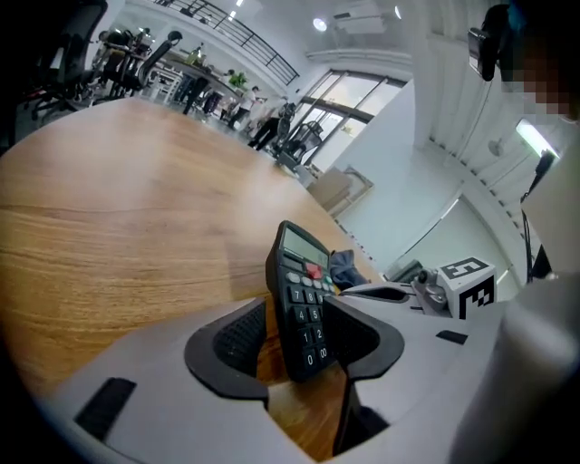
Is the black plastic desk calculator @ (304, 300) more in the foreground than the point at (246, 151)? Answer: Yes.
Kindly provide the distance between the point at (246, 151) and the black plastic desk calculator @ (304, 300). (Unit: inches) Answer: 26.8
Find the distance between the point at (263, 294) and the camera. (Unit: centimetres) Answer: 13.5
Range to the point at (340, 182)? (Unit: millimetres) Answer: 2606
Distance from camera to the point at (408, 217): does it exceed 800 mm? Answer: Yes.
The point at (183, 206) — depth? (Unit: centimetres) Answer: 14.2
